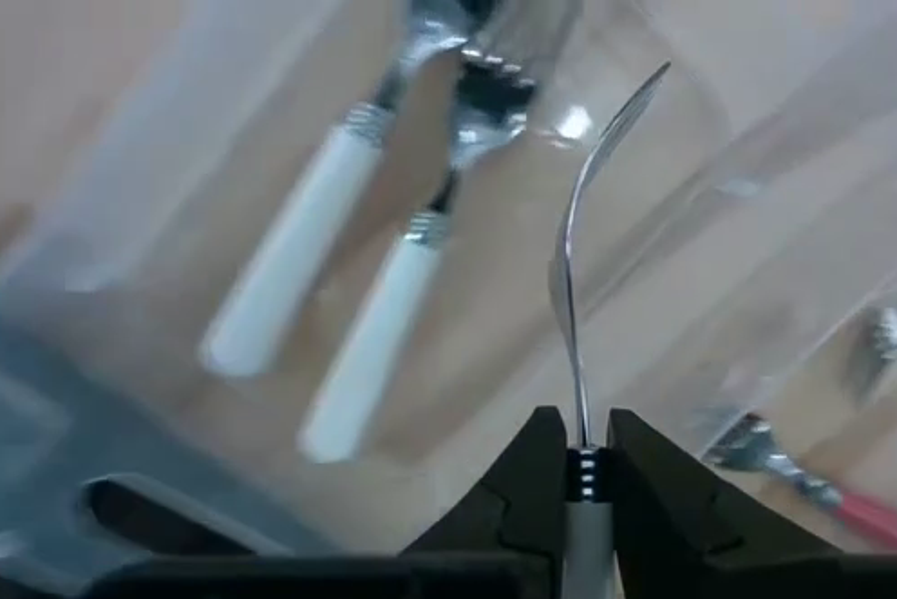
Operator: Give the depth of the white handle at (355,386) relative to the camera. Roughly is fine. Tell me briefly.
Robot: Maybe 191 mm.
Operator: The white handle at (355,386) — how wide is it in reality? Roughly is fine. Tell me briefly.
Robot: Best guess: 17 mm.
